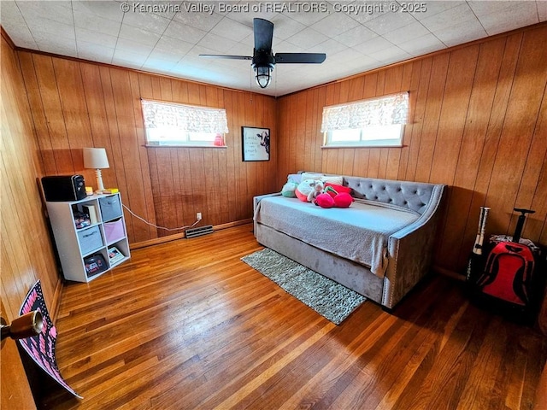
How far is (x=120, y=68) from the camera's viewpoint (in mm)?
2779

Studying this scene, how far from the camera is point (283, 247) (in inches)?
117

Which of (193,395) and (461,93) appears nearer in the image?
(193,395)

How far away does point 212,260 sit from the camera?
2883mm

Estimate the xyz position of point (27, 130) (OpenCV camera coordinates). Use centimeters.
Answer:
(-236, -72, 221)

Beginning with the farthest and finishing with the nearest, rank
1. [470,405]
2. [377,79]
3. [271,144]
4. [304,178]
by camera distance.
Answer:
[271,144], [304,178], [377,79], [470,405]

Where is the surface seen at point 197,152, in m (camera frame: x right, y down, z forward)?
(-1.17, -0.81, 3.56)

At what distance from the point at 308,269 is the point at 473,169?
1.97 meters

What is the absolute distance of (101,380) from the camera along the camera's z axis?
1404 millimetres

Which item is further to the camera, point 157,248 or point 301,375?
point 157,248

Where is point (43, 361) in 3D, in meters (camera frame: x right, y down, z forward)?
(-1.28, 0.87, 1.29)

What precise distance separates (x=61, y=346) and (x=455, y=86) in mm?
4051

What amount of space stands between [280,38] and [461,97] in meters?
1.87

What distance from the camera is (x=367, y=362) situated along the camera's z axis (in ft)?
5.03

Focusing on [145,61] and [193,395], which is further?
[145,61]

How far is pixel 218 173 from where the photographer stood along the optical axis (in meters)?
3.85

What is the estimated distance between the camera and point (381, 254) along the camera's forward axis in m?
1.90

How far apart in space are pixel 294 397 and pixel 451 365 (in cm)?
107

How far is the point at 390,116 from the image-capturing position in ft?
9.14

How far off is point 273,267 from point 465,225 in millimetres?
2090

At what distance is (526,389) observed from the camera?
1.35 m

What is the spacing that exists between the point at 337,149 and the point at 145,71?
2.78 m

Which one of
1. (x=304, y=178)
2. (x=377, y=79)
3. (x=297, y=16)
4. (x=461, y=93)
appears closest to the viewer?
(x=297, y=16)
